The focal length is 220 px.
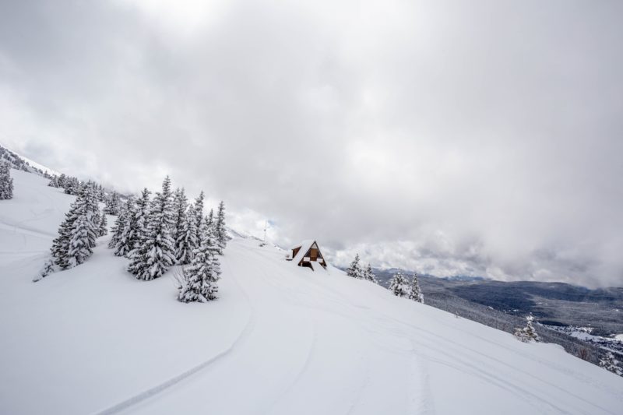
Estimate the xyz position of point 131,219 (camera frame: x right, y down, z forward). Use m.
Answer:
(-24.68, 1.71, 30.16)

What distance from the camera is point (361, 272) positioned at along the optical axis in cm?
5206

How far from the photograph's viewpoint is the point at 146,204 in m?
28.6

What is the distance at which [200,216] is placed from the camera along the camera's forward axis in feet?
126

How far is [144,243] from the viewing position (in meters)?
24.9

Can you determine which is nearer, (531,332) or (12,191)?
(531,332)

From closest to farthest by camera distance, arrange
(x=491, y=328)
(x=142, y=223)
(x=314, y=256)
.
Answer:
(x=491, y=328)
(x=142, y=223)
(x=314, y=256)

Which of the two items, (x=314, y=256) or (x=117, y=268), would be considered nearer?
(x=117, y=268)

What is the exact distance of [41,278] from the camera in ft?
86.4

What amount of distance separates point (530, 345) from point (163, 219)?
122 feet

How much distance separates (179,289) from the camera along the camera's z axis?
19672 millimetres

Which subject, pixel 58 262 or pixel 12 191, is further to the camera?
pixel 12 191

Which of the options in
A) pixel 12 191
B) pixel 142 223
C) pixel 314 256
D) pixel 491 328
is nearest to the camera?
pixel 491 328

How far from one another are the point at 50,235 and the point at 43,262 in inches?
1295

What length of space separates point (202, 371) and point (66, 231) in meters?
35.4

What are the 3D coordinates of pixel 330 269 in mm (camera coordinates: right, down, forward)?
(4125, 13301, 47625)

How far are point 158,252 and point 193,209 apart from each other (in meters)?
9.93

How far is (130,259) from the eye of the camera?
2711 centimetres

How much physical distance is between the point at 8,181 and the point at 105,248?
228 feet

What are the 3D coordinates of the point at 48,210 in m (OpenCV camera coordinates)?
(-77.18, 0.91, 64.69)

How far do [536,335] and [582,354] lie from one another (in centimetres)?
777

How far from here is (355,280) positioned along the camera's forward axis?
37.5m

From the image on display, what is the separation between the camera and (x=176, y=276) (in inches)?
968
